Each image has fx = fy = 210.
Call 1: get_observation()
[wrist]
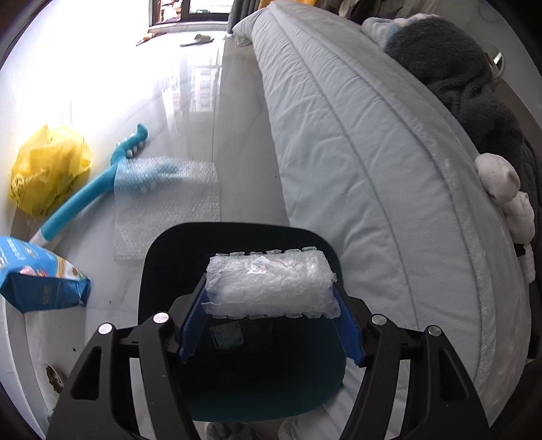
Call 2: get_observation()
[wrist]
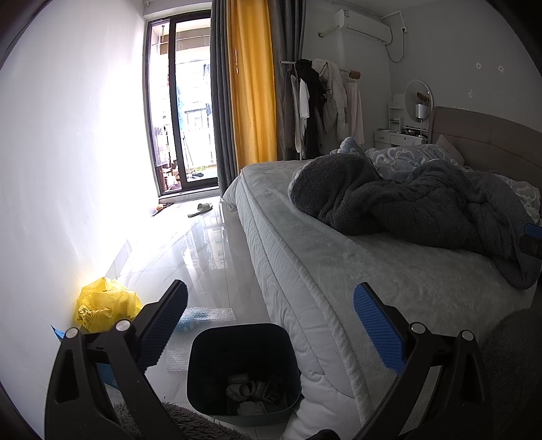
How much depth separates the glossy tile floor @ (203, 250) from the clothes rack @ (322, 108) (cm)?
54.8 cm
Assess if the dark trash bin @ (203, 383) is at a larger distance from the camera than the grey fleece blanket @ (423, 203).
no
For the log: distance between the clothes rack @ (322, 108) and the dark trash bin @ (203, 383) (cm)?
221.3 cm
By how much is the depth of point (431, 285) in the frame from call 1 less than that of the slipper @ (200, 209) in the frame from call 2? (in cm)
171.1 cm
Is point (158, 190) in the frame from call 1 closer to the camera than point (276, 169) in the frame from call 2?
yes
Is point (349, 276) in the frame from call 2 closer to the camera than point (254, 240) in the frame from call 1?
no
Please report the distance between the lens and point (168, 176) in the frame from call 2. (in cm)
224.6 cm
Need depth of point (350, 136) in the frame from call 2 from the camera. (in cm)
201.0 cm
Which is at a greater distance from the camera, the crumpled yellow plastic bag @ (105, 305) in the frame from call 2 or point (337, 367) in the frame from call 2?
the crumpled yellow plastic bag @ (105, 305) in the frame from call 2
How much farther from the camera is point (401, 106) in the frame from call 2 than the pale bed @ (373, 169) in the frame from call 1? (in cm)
176.8 cm
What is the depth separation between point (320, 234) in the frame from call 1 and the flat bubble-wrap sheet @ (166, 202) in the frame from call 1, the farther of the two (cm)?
24.8 cm
